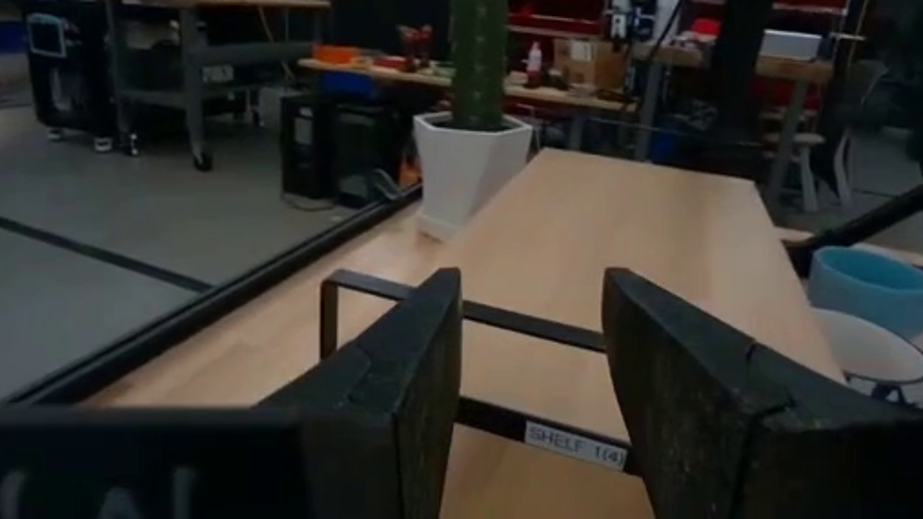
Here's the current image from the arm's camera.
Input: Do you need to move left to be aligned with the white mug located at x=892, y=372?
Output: nope
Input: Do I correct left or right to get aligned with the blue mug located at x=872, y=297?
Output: The blue mug located at x=872, y=297? right.
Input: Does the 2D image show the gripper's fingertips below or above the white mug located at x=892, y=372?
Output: In the 2D image, the gripper's fingertips are above the white mug located at x=892, y=372.
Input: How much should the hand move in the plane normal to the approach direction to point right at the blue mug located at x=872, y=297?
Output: The in-plane displacement from the gripper axis to the blue mug located at x=872, y=297 amounts to 28.4 centimetres to the right and 17.0 centimetres down.
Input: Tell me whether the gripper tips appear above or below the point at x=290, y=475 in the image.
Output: In the image, the gripper tips are above the point at x=290, y=475.
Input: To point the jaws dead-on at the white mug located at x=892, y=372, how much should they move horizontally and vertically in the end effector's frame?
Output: It's 21.8 centimetres to the right and 14.9 centimetres down.
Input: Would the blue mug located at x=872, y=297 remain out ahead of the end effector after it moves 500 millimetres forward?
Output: nope
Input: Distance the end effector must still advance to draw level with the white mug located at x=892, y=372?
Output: Something like 17.9 centimetres.
